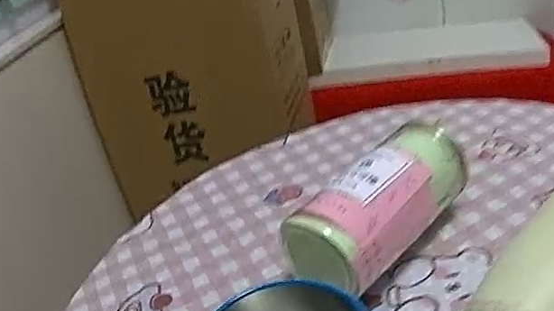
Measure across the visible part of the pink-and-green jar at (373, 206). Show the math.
Real size ≈ 6.3 cm
Opposite edges: (346, 173), (408, 249)
Apparent size = √((408 − 346)² + (249 − 173)²) = 98 px
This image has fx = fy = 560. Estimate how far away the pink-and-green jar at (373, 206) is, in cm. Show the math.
Depth = focal length × real size ÷ apparent size = 560 × 6.3 ÷ 98 = 36.0 cm
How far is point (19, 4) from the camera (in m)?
1.052
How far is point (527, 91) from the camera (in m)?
1.440
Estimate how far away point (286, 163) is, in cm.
52.3
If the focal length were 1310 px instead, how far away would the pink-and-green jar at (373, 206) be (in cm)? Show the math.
Depth = focal length × real size ÷ apparent size = 1310 × 6.3 ÷ 98 = 84.2 cm
